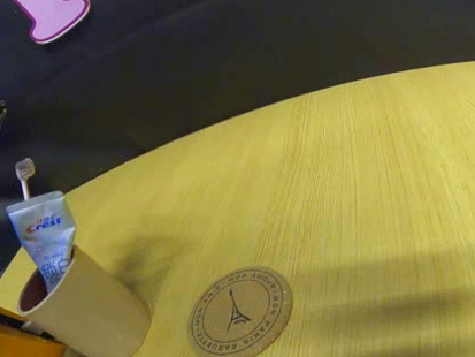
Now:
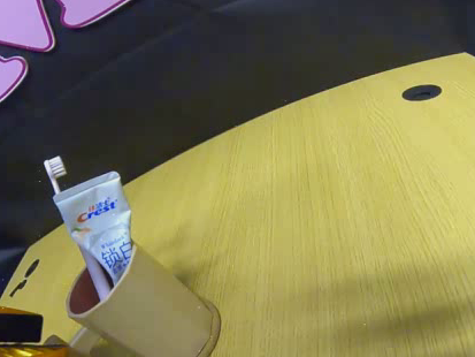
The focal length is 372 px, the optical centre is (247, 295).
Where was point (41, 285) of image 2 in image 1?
hidden
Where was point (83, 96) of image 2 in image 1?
[145, 42]
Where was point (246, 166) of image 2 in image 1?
[319, 133]
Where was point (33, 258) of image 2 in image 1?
hidden
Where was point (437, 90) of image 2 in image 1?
out of view
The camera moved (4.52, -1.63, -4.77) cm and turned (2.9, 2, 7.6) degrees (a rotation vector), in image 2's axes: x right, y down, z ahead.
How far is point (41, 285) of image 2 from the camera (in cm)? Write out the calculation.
In image 1: hidden, so can't triangulate
Depth ≈ 62.1 cm
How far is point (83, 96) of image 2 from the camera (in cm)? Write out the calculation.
In image 1: (145, 42)
Lens distortion: too large to triangulate
Depth ≈ 48.0 cm
